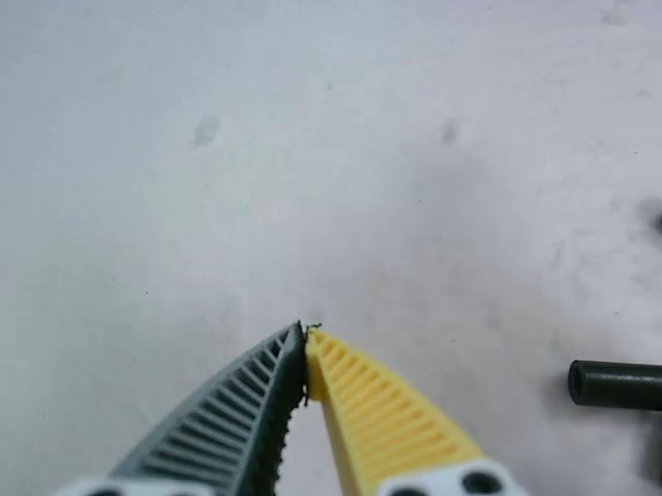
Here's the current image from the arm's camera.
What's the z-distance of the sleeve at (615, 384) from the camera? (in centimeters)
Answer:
About 18.3 centimeters
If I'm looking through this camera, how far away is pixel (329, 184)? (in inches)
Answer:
About 10.1 inches
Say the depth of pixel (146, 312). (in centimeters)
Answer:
About 23.0 centimeters
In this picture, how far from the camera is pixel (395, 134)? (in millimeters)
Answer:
About 270 millimeters
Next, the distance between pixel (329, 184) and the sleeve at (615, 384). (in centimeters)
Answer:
About 16.2 centimeters
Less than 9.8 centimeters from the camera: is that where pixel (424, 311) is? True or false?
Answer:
False
